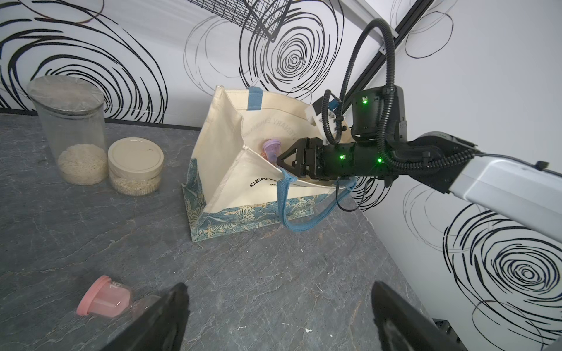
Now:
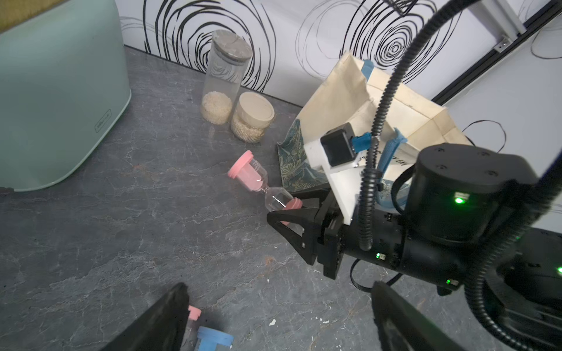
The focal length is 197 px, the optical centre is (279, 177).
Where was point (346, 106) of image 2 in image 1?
[230, 146]
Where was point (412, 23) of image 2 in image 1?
[303, 35]
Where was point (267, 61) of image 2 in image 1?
[156, 89]
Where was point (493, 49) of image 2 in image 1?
[379, 52]
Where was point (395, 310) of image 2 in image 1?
on the gripper
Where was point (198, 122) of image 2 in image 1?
[57, 190]
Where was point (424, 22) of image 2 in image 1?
[313, 33]
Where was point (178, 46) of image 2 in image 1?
[16, 89]
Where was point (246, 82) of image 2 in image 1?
[138, 116]
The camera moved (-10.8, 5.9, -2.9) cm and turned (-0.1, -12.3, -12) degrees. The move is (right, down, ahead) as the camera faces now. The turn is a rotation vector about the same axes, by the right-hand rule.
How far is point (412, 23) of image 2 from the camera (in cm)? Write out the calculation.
In image 1: (303, 35)
Lens distortion: small, but non-square pixels can throw off triangulation
Depth ≈ 52.2 cm
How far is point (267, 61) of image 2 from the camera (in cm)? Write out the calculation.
In image 1: (156, 89)
Lens distortion: small, but non-square pixels can throw off triangulation
Depth ≈ 54.9 cm
